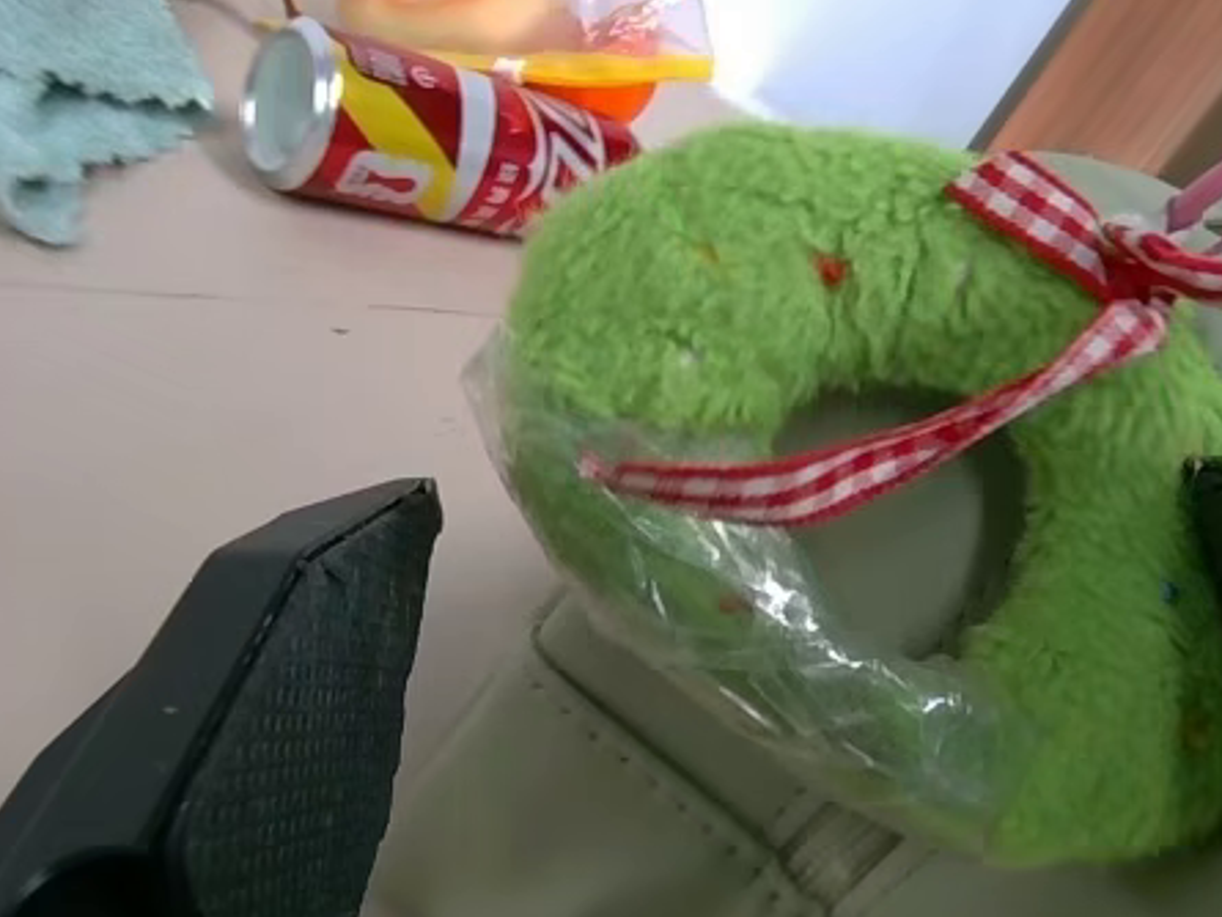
Input: I need the width of the green plush keychain at pixel [748, 273]. (in centimetres) Just the number.
Output: 6.4
Input: Which is further off, the fabric at pixel [15, 23] or the green plush keychain at pixel [748, 273]?
Output: fabric
Input: Between the green plush keychain at pixel [748, 273] and the red-and-white checked ribbon at pixel [1132, 270], what's the distance? (in centimetres) Just the number.
Output: 3.4
